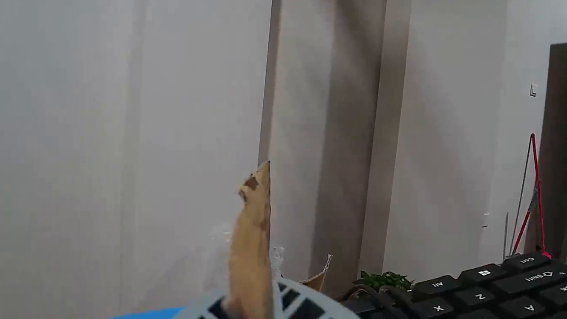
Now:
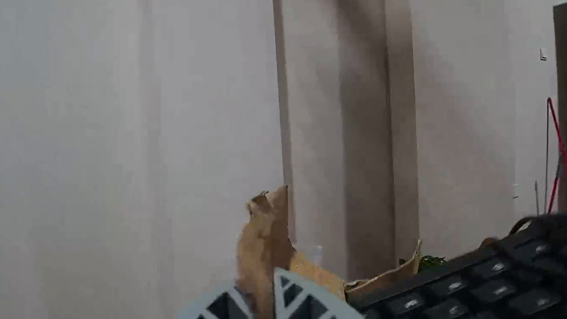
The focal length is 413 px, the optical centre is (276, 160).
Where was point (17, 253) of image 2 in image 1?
out of view
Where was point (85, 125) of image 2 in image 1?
[62, 90]
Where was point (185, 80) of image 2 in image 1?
[172, 59]
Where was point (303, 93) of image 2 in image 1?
[290, 92]
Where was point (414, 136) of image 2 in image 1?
[394, 151]
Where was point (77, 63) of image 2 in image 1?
[63, 25]
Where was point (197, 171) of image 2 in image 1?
[170, 154]
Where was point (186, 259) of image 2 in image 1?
[146, 241]
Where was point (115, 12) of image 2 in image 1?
out of view
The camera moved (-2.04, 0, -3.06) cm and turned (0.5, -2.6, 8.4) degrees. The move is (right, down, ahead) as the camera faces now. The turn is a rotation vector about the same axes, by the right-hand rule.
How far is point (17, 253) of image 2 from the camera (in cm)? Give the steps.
Same point in image 1: out of view, so can't triangulate
Estimated depth ≈ 144.7 cm
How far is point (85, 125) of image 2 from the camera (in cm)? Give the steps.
Same point in image 1: (62, 90)
Lens distortion: too large to triangulate
Estimated depth ≈ 153.8 cm
